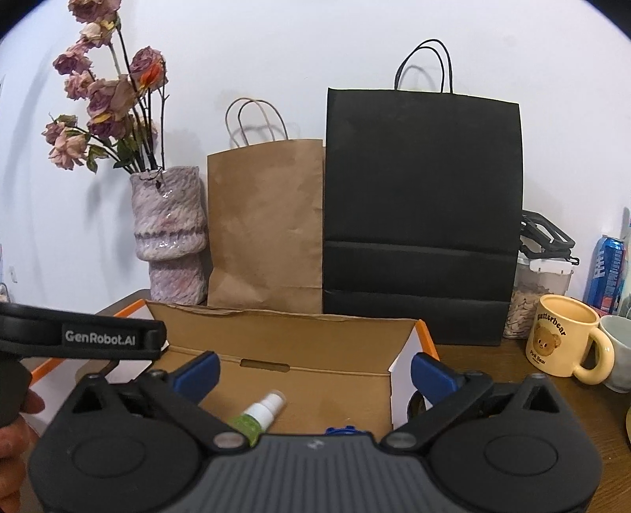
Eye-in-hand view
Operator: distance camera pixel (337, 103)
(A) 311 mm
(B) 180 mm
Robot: A
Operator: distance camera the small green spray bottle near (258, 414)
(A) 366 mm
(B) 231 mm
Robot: B
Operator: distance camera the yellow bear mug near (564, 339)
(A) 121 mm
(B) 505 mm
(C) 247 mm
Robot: C
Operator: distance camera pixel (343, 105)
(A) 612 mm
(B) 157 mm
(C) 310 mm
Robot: C
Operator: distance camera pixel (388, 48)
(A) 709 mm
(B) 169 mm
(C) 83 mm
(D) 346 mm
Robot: D
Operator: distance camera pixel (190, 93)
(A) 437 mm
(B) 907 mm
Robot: A
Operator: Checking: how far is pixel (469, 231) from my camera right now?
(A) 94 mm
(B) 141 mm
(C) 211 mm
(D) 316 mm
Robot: D
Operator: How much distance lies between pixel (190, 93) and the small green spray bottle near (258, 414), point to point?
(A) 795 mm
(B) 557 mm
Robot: B
